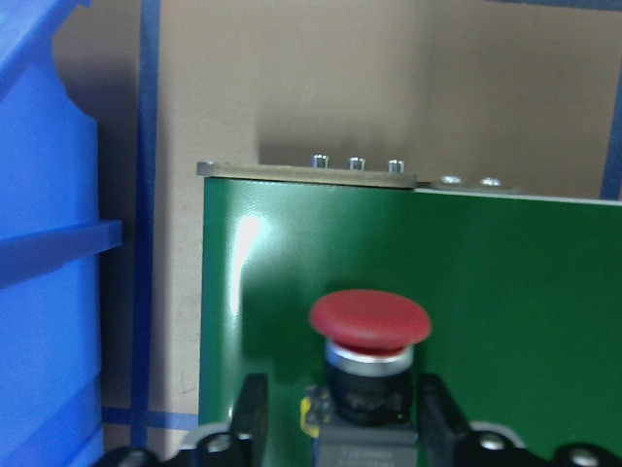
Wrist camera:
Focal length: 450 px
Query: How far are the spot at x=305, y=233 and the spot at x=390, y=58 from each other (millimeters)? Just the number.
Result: 111
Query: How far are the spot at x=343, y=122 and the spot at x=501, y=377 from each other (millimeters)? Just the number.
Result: 137
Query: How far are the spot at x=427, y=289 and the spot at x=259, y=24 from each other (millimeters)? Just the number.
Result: 153
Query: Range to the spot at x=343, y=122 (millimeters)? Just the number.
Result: 229
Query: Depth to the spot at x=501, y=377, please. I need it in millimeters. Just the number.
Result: 175
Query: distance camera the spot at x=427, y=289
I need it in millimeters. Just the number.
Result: 170
